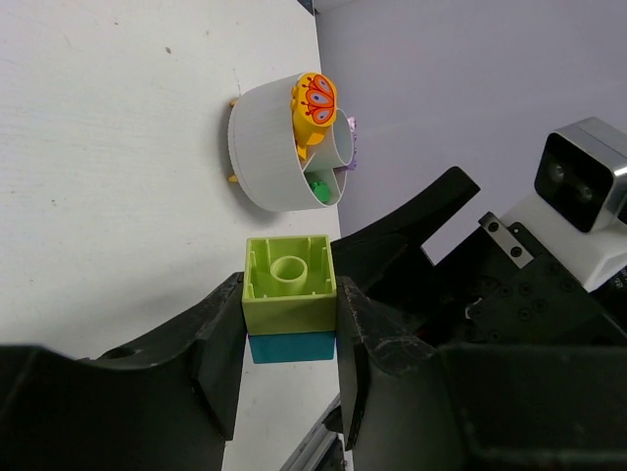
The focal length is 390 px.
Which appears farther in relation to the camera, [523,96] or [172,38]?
[523,96]

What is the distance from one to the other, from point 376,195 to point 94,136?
54.7cm

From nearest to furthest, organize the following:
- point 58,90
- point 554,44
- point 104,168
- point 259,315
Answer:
point 259,315
point 58,90
point 104,168
point 554,44

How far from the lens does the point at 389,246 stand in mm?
228

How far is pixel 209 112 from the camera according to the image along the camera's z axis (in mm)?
404

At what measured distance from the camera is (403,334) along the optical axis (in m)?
0.09

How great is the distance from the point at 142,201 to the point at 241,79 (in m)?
0.22

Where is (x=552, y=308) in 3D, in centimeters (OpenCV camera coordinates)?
(11.4, 3.2, 17.6)

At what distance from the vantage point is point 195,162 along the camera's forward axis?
38.1 cm

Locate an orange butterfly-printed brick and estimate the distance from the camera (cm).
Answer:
(315, 107), 36.0 cm

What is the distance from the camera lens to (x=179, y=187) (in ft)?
1.18

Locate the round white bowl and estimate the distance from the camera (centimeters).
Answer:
[265, 147], 38.1 centimeters

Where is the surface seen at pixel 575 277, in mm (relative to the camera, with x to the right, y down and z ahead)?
(130, 18, 184)

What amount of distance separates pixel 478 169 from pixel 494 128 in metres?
0.07

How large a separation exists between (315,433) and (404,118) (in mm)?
558

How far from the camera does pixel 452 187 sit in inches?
8.66

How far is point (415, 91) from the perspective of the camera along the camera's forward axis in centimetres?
69.4

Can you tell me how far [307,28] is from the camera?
655 mm

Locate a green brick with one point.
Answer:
[318, 186]

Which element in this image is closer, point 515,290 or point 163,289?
point 515,290
